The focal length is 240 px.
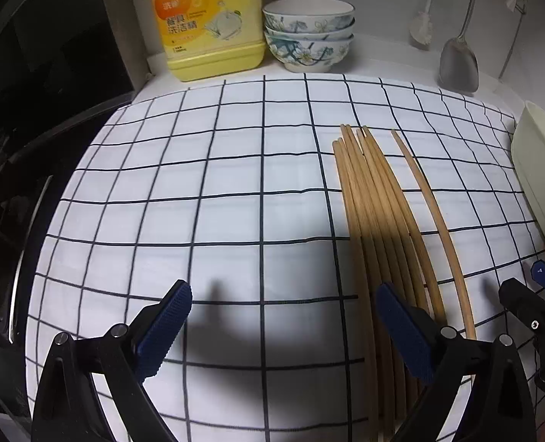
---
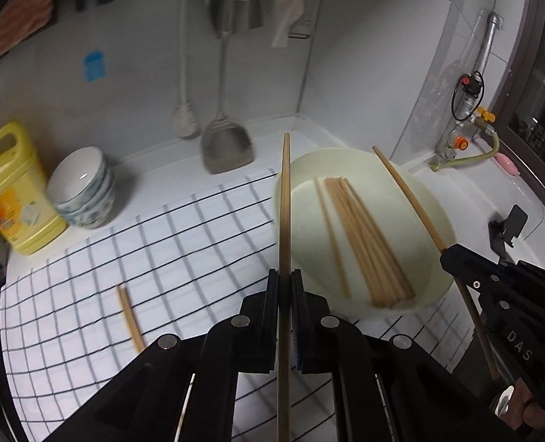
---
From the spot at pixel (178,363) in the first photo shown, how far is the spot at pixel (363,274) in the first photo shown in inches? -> about 4.9 in
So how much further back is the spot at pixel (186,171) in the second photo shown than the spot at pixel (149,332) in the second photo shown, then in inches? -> about 7.2 in
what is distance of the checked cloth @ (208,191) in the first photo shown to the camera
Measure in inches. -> about 6.8 in
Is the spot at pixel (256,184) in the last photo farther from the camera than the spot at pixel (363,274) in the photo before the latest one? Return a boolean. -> true
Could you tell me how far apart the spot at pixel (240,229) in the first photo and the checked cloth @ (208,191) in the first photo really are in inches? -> about 1.7 in
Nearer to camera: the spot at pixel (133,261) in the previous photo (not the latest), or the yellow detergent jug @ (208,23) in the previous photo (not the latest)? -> the spot at pixel (133,261) in the previous photo (not the latest)
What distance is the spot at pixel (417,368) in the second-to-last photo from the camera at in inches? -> about 2.3 in
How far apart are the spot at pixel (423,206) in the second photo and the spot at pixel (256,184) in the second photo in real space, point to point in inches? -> about 11.6 in
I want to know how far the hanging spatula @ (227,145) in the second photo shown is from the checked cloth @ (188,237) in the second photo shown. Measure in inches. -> about 6.6 in
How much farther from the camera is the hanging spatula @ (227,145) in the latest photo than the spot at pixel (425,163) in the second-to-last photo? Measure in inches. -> 7.9 in
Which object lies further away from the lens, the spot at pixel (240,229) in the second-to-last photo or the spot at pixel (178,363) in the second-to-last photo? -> the spot at pixel (240,229) in the second-to-last photo
